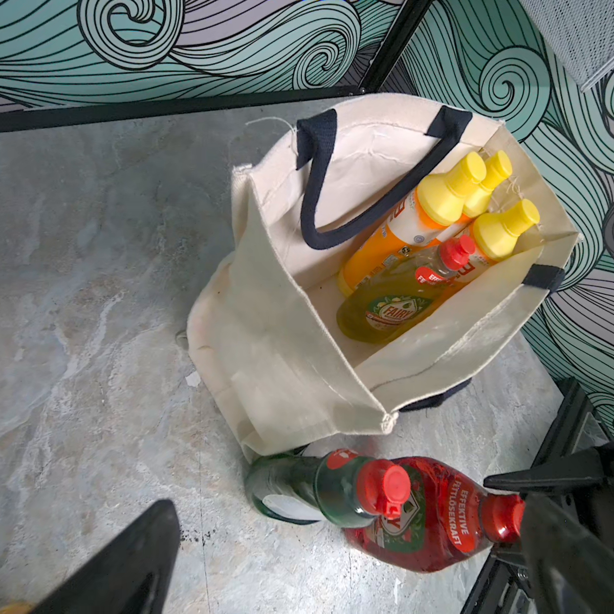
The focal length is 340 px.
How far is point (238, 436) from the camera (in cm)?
35.8
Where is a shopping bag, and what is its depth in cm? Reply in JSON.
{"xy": [268, 329], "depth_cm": 21.5}
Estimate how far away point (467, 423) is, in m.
0.54
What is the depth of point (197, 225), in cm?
42.8
